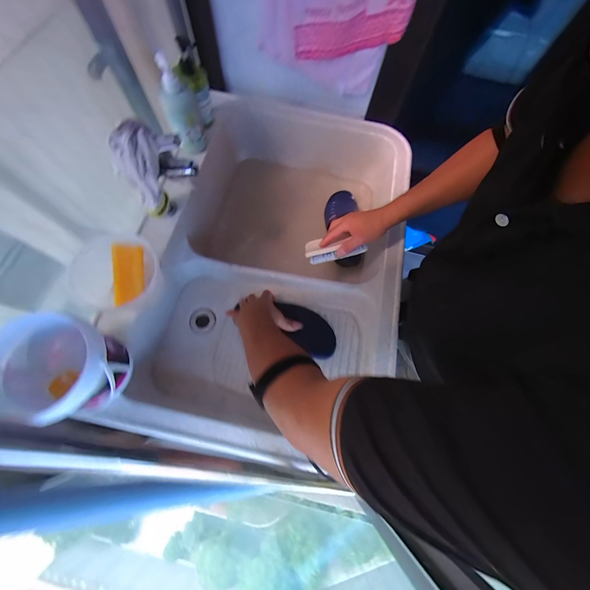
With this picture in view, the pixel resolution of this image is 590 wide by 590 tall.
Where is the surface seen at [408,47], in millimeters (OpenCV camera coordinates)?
(282, -615, 634)

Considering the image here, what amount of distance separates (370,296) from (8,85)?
846 millimetres

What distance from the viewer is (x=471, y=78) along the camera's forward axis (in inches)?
51.69

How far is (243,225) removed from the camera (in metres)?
0.812

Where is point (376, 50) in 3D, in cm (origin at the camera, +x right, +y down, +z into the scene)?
(19.1, -57.3, 59.6)

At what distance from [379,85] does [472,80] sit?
1.070 m

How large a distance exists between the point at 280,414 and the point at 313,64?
31.32 inches

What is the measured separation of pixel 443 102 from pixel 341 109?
1.072 m

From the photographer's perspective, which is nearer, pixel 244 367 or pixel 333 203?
pixel 244 367

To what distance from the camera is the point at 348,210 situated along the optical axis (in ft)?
2.426

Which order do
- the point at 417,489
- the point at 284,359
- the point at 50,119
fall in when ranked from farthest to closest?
the point at 50,119 > the point at 284,359 > the point at 417,489

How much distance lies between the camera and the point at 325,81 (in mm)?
666

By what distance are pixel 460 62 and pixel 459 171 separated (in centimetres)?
111.0

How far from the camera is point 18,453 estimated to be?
0.158 metres

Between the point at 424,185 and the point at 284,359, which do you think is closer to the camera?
the point at 284,359

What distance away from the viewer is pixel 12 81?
50.7cm

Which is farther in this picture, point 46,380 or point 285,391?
point 46,380

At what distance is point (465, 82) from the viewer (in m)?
1.323

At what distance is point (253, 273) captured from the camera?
62.0 centimetres

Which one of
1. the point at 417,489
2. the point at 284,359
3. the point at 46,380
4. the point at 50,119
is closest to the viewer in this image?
the point at 417,489

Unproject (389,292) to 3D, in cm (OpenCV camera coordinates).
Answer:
(20.6, -0.5, 55.5)

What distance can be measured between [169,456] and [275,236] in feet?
2.413

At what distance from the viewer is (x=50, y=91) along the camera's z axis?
569 mm
